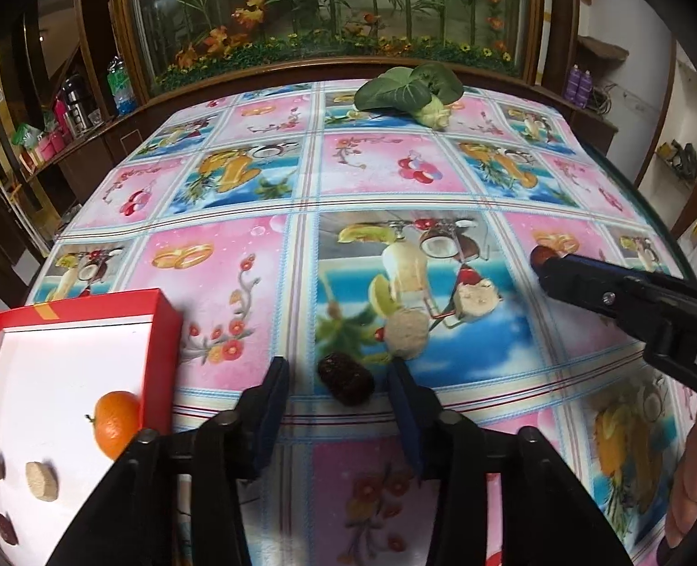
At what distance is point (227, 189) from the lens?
0.23m

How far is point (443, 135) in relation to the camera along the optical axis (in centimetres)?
29.6

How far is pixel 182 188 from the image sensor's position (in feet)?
0.78

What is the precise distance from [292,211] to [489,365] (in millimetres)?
163

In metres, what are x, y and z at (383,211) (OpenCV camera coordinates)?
(0.026, -0.051, 0.197)

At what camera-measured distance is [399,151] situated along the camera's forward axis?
0.26 metres

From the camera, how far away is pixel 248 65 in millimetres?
854

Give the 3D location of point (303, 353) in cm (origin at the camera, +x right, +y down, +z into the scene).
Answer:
(-2.2, 3.4, 13.4)

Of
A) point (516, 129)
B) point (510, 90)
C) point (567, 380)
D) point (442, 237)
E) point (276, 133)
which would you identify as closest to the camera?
point (567, 380)

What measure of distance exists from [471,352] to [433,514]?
0.267ft

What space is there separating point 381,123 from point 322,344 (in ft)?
0.97

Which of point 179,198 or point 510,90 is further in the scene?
point 510,90

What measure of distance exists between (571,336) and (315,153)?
26.6 cm

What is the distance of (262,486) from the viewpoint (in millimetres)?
93

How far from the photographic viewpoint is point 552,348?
0.422ft

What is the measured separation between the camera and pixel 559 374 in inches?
4.67

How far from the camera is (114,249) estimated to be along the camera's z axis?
0.616 ft

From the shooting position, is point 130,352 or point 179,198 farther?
point 179,198

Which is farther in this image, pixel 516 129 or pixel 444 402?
pixel 516 129

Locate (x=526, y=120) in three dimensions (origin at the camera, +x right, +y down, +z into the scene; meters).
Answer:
(0.304, -0.277, 0.350)

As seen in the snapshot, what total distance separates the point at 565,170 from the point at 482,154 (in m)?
0.14

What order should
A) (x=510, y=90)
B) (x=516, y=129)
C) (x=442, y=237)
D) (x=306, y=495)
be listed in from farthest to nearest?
(x=510, y=90), (x=516, y=129), (x=442, y=237), (x=306, y=495)

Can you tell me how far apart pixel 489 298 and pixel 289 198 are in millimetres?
160
